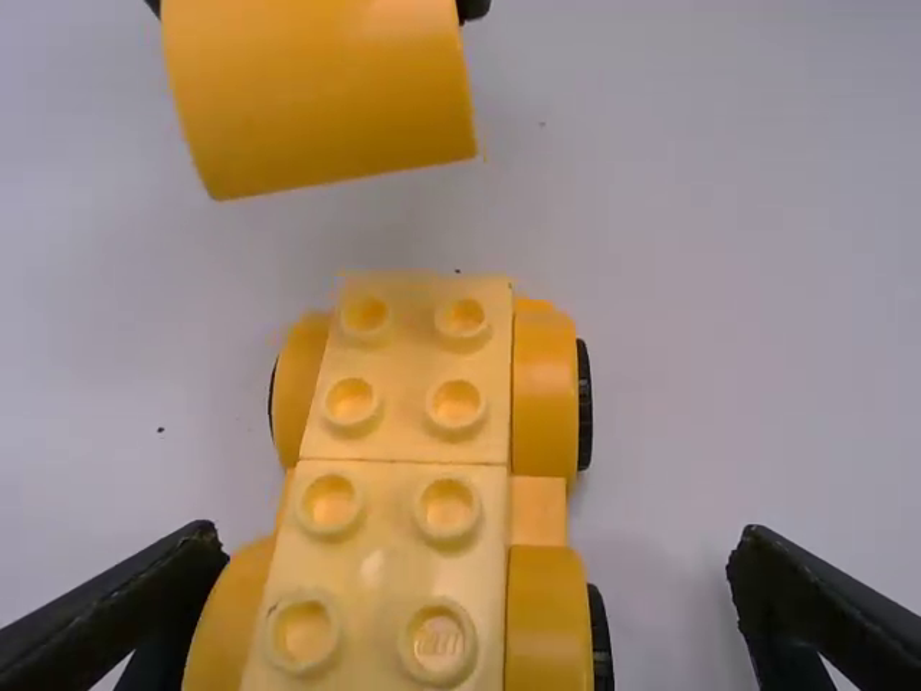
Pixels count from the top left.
Tell me which way, left or right, the TCP should go for the yellow block at (298,92). left
